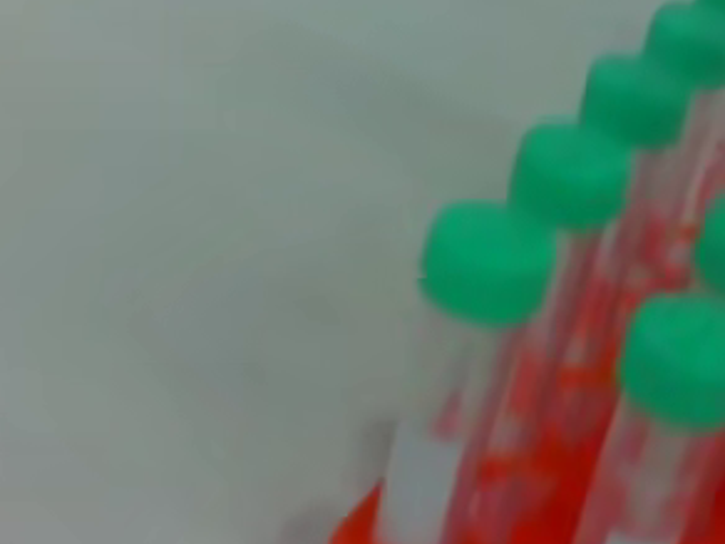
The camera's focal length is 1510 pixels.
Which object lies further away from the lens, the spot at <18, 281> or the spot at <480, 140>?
The spot at <480, 140>

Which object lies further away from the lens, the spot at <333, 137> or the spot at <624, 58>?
The spot at <333, 137>

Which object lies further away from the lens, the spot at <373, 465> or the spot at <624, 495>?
The spot at <373, 465>

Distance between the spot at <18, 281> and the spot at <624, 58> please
18.0 centimeters

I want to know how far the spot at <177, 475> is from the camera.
35.3 centimeters

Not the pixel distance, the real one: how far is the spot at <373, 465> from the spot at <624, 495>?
13.5 centimeters

